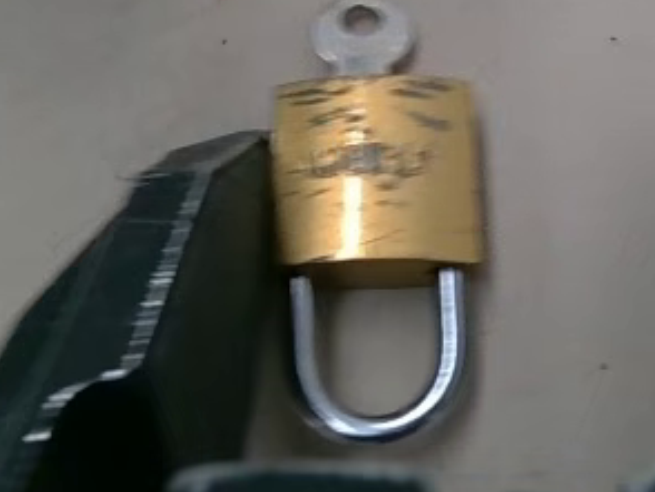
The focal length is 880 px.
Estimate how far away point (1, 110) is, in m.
0.111
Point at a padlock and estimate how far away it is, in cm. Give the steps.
Location: (373, 141)
Opposite edges: (279, 226), (479, 212)
Size in the image = sqrt((479 - 279)^2 + (226 - 212)^2) = 200 px
Real size: about 2.3 cm
Depth = focal length * real size / size in the image = 880 * 2.3 / 200 = 10.1 cm
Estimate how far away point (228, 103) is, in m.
0.112
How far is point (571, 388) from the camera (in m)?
0.094
